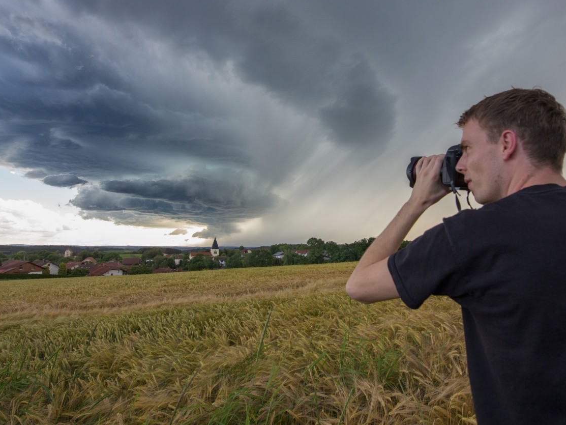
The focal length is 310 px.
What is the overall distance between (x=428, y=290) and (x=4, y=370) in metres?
3.66

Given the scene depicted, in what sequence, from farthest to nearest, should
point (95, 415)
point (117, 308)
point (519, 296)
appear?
point (117, 308) → point (95, 415) → point (519, 296)

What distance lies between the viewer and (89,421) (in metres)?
2.35

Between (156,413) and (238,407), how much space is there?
566mm

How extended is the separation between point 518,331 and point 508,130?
78cm

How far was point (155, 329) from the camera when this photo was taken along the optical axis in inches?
235

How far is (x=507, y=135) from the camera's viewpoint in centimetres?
129

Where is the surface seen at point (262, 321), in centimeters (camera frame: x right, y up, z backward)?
(-34, -180, -515)

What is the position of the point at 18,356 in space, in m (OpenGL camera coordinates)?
(-3.47, -1.88, -4.08)

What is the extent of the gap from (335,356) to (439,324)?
1888 millimetres

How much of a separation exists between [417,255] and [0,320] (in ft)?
52.8

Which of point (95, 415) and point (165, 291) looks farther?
point (165, 291)

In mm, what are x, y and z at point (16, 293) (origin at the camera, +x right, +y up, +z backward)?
(-17534, -5354, -20444)

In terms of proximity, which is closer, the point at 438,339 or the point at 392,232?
the point at 392,232

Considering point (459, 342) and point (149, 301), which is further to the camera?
point (149, 301)

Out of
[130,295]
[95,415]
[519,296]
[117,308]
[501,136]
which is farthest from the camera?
[130,295]

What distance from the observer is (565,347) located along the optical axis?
0.97 metres

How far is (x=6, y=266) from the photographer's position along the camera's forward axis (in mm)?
62573

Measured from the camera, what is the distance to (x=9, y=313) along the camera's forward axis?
13960 mm

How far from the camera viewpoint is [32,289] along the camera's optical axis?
75.3 feet

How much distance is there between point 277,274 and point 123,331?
16.4 meters

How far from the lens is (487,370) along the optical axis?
1197mm

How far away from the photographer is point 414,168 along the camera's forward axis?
1.69m
